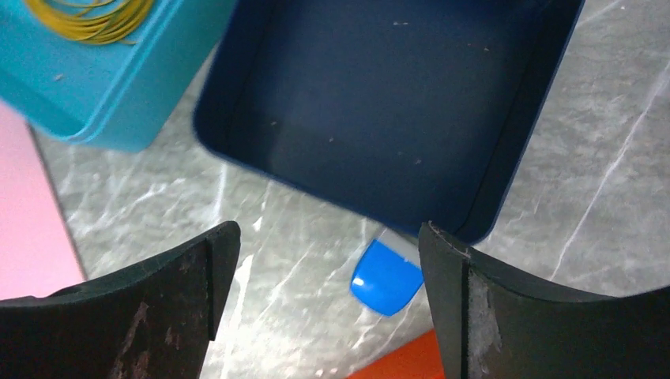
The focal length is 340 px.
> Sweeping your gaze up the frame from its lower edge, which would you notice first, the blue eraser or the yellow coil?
The blue eraser.
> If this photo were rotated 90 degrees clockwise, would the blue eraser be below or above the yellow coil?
Below.
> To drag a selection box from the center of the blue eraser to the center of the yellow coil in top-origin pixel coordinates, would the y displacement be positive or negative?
Negative.
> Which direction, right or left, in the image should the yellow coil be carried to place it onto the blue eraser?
Right.
